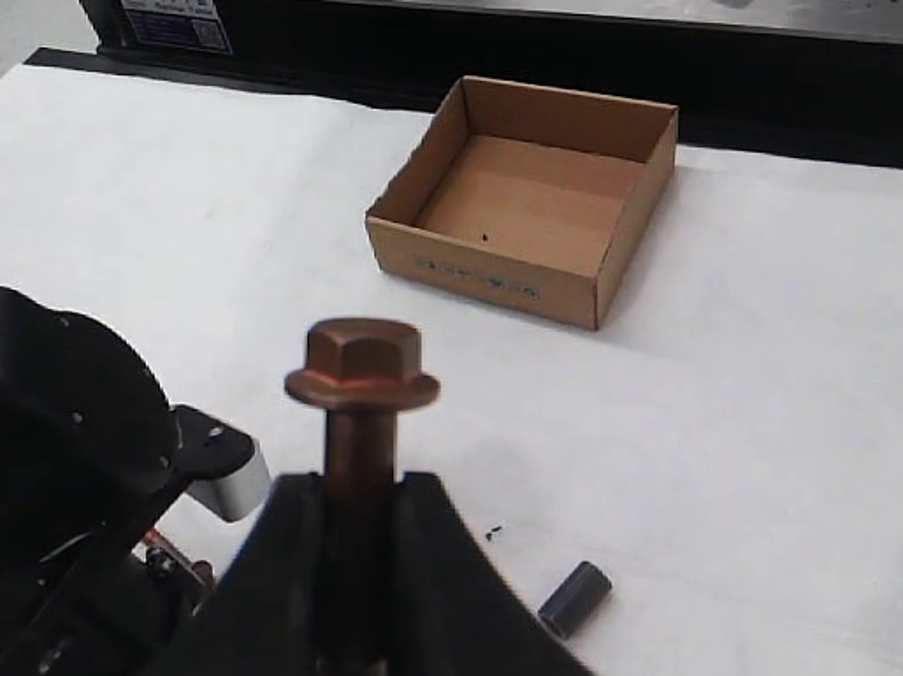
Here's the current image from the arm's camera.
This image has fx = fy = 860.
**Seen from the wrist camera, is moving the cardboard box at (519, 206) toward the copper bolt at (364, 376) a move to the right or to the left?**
left

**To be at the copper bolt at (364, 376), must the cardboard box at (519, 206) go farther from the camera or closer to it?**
closer

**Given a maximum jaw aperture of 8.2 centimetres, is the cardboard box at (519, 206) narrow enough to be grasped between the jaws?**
Nope.

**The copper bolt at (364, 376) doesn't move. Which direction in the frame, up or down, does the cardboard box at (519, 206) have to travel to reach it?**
down

